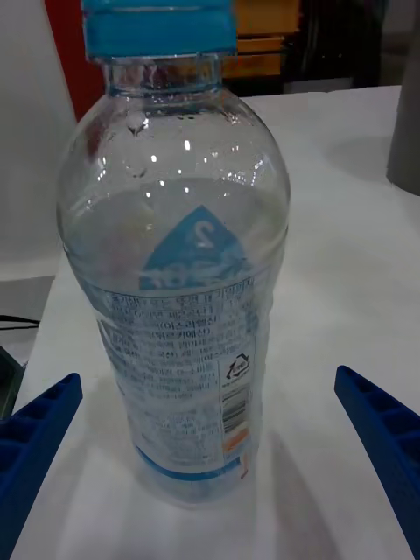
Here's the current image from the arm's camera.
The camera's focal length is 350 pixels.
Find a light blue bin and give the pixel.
I'd need a view that shows the light blue bin, and this one doesn't.
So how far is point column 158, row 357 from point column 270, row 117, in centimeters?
About 77.2 cm.
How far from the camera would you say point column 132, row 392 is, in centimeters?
Approximately 11.7 cm.
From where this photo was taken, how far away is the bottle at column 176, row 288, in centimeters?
Roughly 8.2 cm from the viewpoint.
